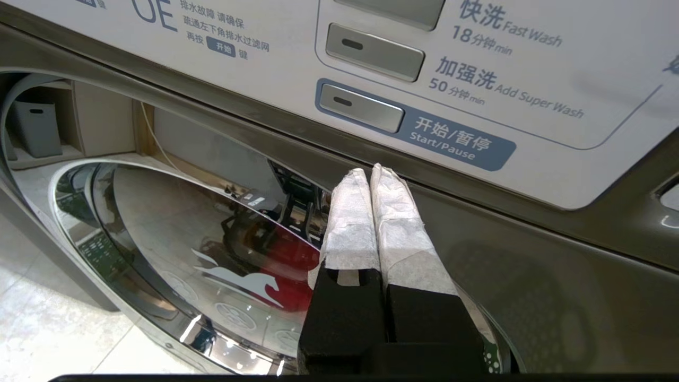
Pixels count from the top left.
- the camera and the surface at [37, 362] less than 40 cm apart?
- Nope
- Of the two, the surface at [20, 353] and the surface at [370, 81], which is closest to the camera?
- The surface at [370, 81]
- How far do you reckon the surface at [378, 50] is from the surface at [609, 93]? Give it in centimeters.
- 7.4 cm
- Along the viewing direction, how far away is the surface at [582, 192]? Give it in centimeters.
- 13.2 cm
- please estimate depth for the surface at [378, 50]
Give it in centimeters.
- 11.9 cm
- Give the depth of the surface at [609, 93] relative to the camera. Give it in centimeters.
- 10.4 cm
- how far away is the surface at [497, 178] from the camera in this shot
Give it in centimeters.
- 14.0 cm
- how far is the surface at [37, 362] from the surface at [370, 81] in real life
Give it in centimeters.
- 107.0 cm
